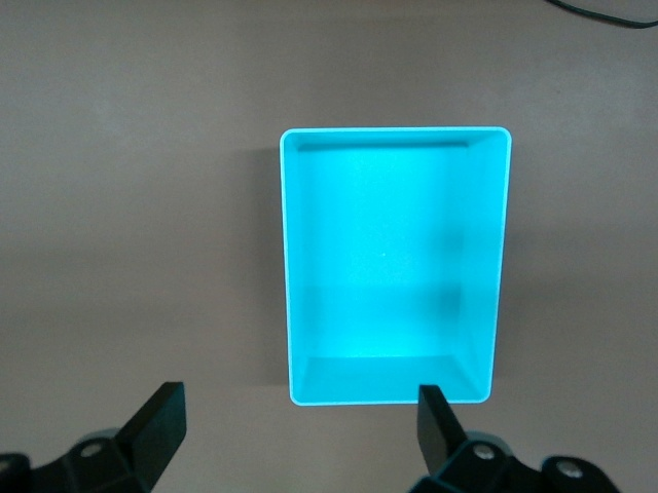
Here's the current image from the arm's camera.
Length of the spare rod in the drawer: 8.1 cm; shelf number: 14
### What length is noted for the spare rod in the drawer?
8.1 cm

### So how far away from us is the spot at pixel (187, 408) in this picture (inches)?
roughly 21.4 in

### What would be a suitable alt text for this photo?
An empty bright blue rectangular bin sits on a plain grey surface in front of a robot gripper.

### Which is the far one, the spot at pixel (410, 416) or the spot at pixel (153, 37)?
the spot at pixel (410, 416)

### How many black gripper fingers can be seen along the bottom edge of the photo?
There are two black gripper fingers.

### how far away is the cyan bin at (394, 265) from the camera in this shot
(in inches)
roughly 20.1 in

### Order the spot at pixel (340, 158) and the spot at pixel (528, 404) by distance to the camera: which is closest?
the spot at pixel (340, 158)

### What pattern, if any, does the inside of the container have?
No pattern, just a solid colour

